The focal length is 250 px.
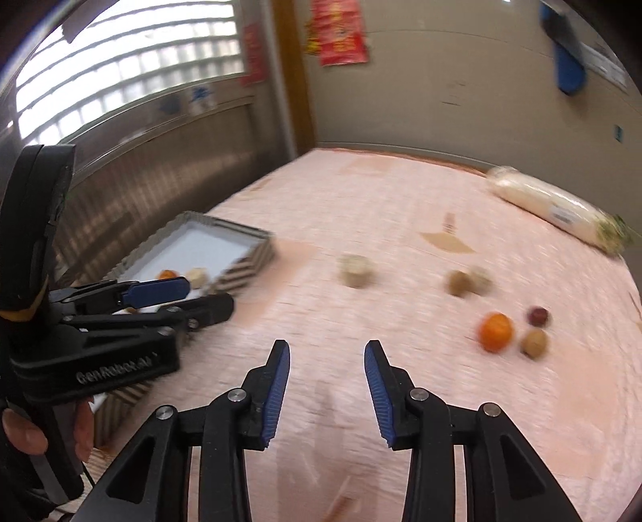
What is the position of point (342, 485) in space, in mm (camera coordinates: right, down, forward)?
(14, 134, 125)

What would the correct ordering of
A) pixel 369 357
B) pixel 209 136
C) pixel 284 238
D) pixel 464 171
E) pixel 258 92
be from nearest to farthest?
pixel 369 357 < pixel 284 238 < pixel 464 171 < pixel 209 136 < pixel 258 92

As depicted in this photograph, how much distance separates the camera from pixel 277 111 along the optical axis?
2.120ft

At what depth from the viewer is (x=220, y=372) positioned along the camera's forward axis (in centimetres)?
19.9

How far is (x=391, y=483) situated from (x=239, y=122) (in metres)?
0.785

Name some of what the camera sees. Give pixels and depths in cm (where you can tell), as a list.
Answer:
- pale chunk [480, 281]: 21.5 cm
- wrapped white radish [555, 209]
- dark red fruit [538, 316]
- brown fruit [533, 343]

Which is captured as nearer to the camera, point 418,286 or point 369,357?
point 369,357

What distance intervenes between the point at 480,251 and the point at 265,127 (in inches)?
27.27

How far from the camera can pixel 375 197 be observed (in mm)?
389

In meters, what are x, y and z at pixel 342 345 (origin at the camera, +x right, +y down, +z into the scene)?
(0.017, 0.051, 0.207)

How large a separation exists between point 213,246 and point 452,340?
33.5cm

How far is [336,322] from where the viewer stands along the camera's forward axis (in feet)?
0.737

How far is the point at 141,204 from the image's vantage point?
1.378ft

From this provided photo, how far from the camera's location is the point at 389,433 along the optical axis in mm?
67

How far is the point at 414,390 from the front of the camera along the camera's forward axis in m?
0.077

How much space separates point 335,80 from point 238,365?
2.752 ft

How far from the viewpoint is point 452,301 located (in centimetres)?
22.2

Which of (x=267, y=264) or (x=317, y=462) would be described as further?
(x=267, y=264)
